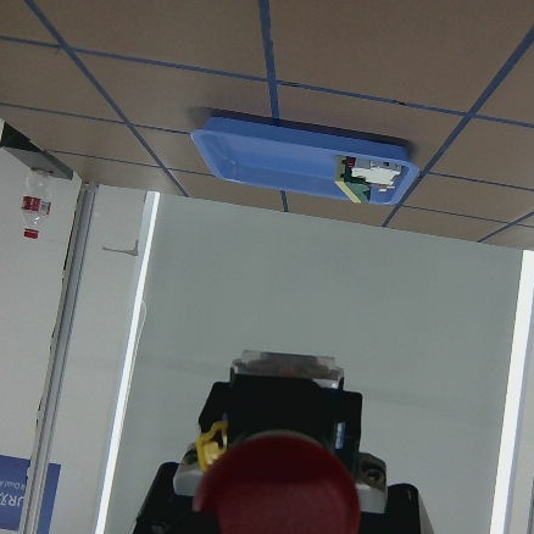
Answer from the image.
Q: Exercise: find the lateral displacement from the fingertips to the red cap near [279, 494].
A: Approximately 0.9 inches to the left.
